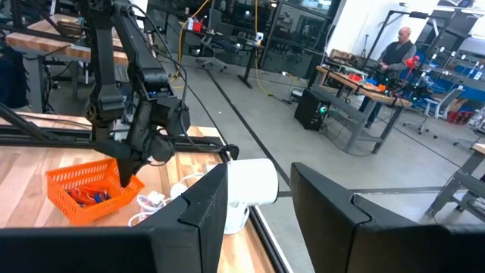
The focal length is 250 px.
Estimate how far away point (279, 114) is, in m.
3.780
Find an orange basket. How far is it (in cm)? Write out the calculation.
Position in the image: (95, 174)
Edges: (90, 163), (101, 216)
Size in the image = √((101 - 90)² + (216 - 163)²) = 54 px
Actual size ≈ 11.8 cm
Distance = focal length × actual size / size in the image = 250 × 11.8 / 54 = 54.6 cm
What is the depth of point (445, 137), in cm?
499.5
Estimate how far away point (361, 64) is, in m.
3.495
